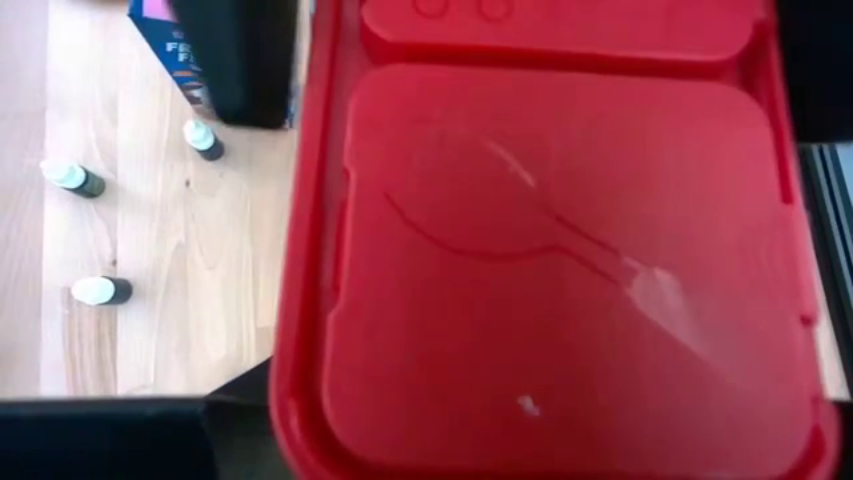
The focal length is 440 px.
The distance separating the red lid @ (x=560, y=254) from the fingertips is 6 cm.
